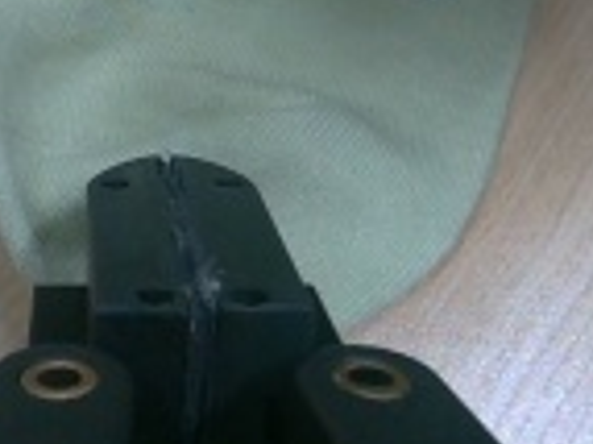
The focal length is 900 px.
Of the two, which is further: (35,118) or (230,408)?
(35,118)

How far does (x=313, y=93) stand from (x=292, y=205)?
19 millimetres

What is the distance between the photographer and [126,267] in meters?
0.079

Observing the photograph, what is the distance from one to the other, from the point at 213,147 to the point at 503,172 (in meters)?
0.044

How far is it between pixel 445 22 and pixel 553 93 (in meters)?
0.020

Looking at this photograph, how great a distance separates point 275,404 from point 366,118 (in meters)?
0.058

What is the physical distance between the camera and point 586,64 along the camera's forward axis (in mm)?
150

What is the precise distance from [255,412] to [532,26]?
97mm

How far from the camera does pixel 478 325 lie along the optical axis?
0.124 metres

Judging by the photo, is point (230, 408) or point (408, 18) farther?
point (408, 18)

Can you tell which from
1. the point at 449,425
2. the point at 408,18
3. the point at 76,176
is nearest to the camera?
the point at 449,425

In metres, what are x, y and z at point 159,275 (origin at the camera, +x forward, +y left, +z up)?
(0.078, 0.012, -0.005)

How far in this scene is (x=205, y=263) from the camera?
80 mm

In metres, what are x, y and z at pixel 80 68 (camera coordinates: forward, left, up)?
(0.110, 0.027, 0.019)

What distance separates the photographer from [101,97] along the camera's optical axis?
109 millimetres

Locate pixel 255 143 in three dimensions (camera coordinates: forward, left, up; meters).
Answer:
(0.114, 0.006, 0.010)

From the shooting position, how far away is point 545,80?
0.146 meters

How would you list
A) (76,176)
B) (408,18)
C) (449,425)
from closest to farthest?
(449,425) → (76,176) → (408,18)

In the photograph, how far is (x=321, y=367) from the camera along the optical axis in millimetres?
72

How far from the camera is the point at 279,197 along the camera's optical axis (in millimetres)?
110

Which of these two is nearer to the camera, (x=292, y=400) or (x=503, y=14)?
(x=292, y=400)

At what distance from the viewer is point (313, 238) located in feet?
0.358

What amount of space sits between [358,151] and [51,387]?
6.2 cm
